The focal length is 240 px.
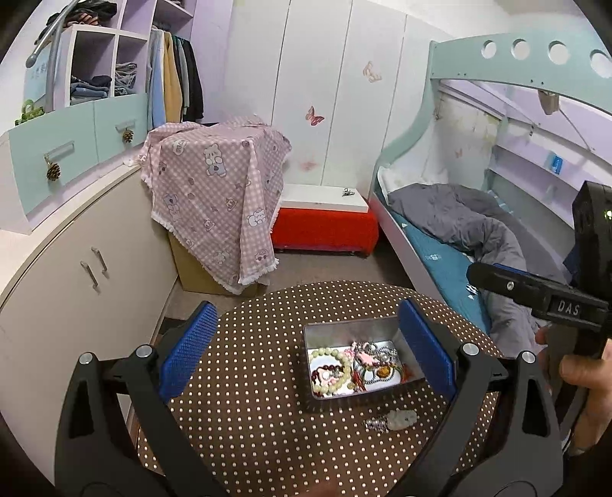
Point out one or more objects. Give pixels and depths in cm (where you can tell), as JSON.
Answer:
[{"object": "beige cabinet", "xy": [77, 275]}, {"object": "metal tin", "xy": [346, 328], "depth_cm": 26.9}, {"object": "silver chain", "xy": [400, 418]}, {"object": "red bench", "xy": [325, 227], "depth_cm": 146.3}, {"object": "grey duvet", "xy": [459, 218], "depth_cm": 111.4}, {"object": "pink checked cloth", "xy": [217, 190], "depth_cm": 87.7}]

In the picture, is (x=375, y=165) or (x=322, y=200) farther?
(x=375, y=165)

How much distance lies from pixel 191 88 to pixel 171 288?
1112mm

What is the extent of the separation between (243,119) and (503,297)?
1564 mm

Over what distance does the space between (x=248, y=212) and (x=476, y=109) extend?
1.925 meters

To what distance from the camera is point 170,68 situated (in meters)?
0.761

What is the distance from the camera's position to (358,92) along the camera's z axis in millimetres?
1330

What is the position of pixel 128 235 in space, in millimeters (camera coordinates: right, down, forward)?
(-659, -4, 692)

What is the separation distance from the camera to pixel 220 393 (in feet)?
0.734

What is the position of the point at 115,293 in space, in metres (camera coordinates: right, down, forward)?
(-0.664, 0.198, 0.602)

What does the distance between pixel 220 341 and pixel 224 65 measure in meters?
1.513

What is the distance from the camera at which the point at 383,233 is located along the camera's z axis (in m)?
1.688

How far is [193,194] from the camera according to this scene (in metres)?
0.879

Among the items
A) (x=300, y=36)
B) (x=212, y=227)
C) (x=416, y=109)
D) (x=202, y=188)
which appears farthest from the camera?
(x=416, y=109)

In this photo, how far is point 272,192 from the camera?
4.163ft

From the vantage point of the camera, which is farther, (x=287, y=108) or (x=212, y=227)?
(x=287, y=108)

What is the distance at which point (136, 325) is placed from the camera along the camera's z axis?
0.722 meters

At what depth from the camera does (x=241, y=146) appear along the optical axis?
31.71 inches
